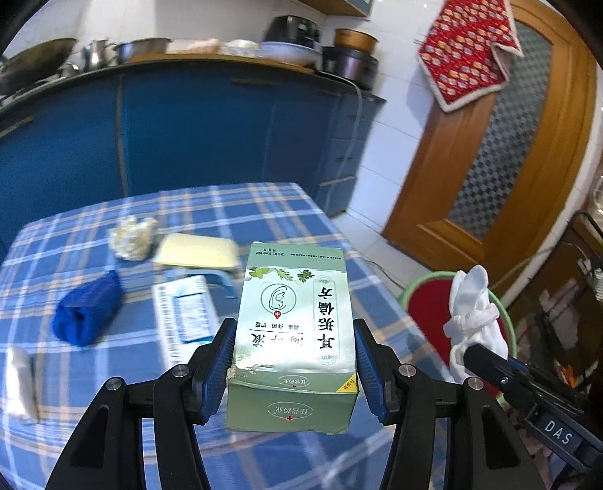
range offset the spot at pixel <278, 73> behind the spot at pixel <337, 243> (inches) = 11.0
deeper of the spot at pixel <368, 186> and the spot at pixel <435, 190> = spot at pixel <368, 186>
the spot at pixel <214, 110> distance from viewpoint (inches) = 21.3
